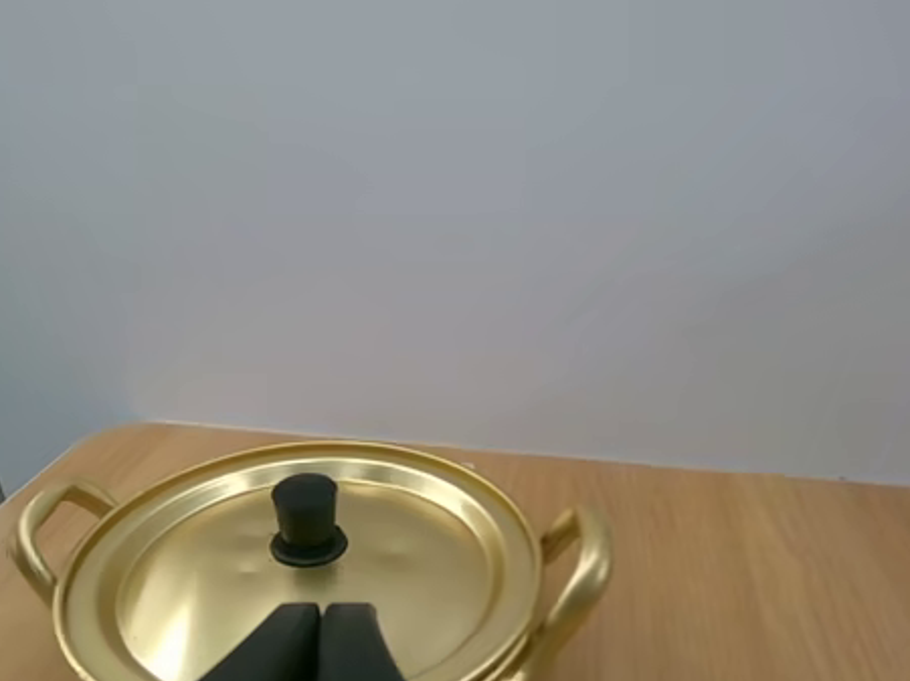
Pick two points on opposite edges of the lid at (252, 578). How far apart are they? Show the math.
Actual size ≈ 15.7 cm
Edges: (60, 585), (539, 569)
Size in the image = √((539 - 60)² + (585 - 569)²) = 479 px
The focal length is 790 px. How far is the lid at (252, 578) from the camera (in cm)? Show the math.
Depth = focal length · actual size / size in the image = 790 · 15.7 / 479 = 25.9 cm
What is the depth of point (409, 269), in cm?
45.5
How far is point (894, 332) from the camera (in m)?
0.411
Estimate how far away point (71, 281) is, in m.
0.512
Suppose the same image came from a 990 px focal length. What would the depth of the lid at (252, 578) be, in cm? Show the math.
Depth = focal length · actual size / size in the image = 990 · 15.7 / 479 = 32.4 cm
